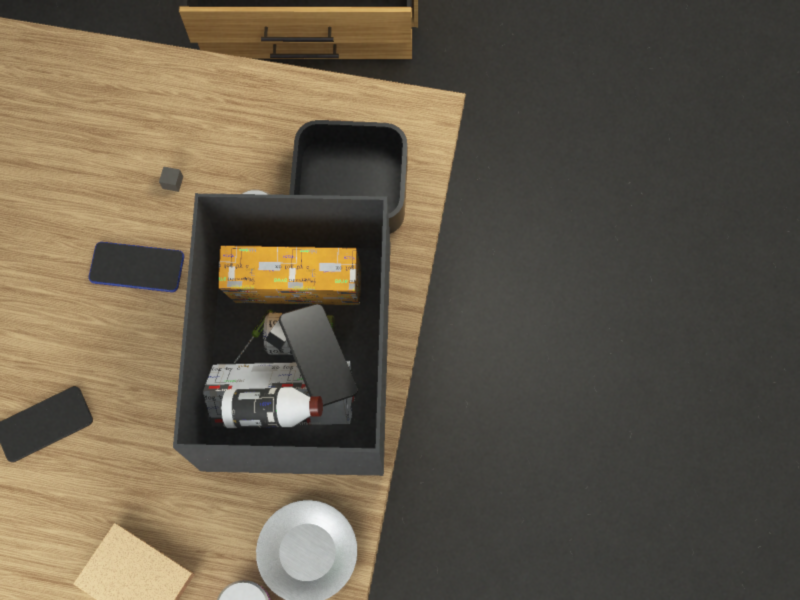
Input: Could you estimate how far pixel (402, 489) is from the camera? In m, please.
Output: 2.42 m or so.
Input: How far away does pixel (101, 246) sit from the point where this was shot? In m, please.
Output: Looks like 1.94 m.
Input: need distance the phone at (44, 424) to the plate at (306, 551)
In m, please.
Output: Approximately 0.49 m.
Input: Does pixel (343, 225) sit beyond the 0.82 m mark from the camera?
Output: yep
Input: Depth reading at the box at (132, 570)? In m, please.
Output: Around 1.76 m.
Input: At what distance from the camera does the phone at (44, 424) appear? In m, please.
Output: It's 1.85 m away.
